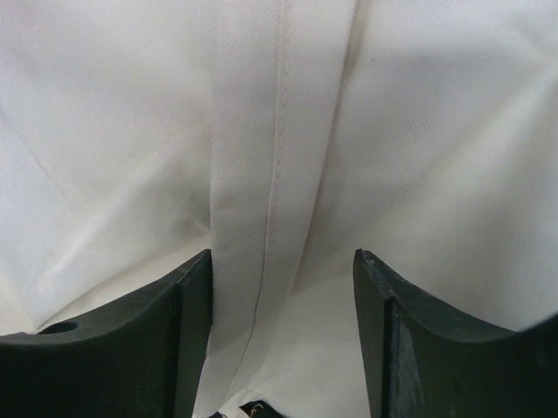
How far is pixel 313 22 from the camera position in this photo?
0.435 feet

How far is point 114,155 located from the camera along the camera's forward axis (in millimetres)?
178

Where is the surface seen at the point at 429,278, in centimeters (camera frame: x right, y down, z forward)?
(7.1, 3.3, 17.8)

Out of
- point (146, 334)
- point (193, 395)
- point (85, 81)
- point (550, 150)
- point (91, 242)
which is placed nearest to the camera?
point (146, 334)

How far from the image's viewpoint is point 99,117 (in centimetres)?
17.4

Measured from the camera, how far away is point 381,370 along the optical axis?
98 millimetres

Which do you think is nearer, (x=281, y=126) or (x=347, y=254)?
(x=281, y=126)

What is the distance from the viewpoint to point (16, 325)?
0.225 meters

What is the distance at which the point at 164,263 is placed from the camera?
0.195m

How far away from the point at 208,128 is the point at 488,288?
146mm

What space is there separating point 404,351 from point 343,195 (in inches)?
3.91

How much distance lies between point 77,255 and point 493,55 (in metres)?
0.202

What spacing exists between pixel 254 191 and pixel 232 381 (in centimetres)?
10.7

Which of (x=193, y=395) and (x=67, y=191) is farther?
(x=67, y=191)

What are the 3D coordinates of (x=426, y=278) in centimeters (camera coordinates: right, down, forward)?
(6.9, 3.3, 17.8)

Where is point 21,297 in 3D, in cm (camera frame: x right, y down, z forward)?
(-13.9, 4.8, 21.8)

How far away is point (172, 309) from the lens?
9.6cm

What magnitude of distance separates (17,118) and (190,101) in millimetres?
83

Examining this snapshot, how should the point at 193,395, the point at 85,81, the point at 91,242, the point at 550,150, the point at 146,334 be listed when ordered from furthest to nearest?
the point at 91,242 → the point at 85,81 → the point at 550,150 → the point at 193,395 → the point at 146,334

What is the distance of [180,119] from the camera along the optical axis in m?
0.171

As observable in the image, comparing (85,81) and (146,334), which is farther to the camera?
(85,81)

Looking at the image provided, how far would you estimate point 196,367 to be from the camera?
0.119 metres

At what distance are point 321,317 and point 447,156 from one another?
0.102 meters
